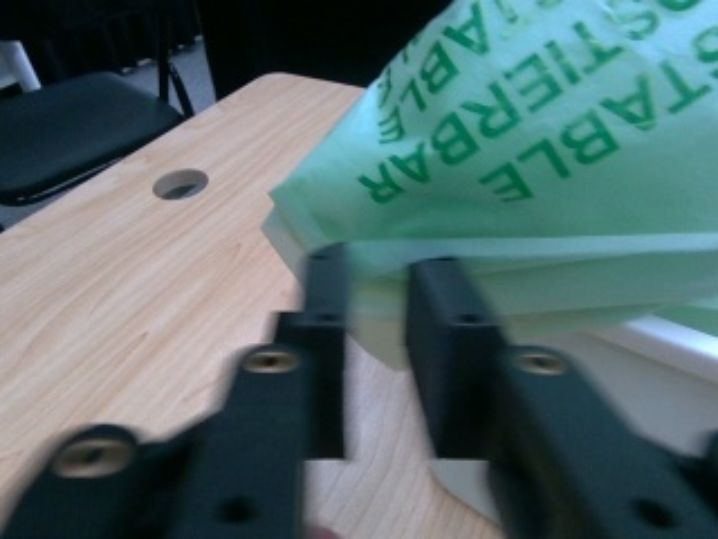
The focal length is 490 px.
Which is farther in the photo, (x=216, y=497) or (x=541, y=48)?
(x=541, y=48)

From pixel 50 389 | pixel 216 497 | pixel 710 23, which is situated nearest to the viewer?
pixel 216 497

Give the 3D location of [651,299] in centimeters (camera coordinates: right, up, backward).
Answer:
(5.9, -0.6, -10.2)

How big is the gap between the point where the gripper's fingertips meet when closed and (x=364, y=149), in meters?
0.036

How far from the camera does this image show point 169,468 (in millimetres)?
62

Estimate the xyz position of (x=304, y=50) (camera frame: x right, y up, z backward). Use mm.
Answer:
(-167, 662, -1465)

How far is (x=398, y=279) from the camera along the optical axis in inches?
4.45

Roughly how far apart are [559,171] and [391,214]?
0.036 metres

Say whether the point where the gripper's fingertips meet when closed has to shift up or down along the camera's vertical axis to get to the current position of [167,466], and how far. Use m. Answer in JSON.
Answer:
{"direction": "down", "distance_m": 0.018}

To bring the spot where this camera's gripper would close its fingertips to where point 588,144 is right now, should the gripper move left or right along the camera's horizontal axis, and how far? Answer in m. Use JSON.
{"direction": "right", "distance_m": 0.041}

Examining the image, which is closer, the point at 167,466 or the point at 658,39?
the point at 167,466

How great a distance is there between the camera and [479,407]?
0.083 metres

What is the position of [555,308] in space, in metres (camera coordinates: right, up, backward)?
(0.043, -0.009, -0.111)

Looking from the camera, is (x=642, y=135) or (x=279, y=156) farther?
(x=279, y=156)

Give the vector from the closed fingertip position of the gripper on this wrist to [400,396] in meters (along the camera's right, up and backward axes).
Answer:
(0.020, -0.063, -0.159)

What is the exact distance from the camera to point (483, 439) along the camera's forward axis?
83mm

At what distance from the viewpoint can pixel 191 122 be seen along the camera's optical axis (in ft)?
1.709

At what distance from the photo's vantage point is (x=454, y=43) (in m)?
0.106

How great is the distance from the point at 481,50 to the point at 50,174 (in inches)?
34.91

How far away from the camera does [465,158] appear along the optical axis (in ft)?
0.394

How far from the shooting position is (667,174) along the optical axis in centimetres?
9.4

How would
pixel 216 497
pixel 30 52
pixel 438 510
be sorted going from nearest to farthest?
pixel 216 497
pixel 438 510
pixel 30 52

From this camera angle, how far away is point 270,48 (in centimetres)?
135.0

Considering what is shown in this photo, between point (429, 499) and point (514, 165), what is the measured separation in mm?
181

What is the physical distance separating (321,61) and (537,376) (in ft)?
5.097

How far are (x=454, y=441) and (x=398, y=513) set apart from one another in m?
0.166
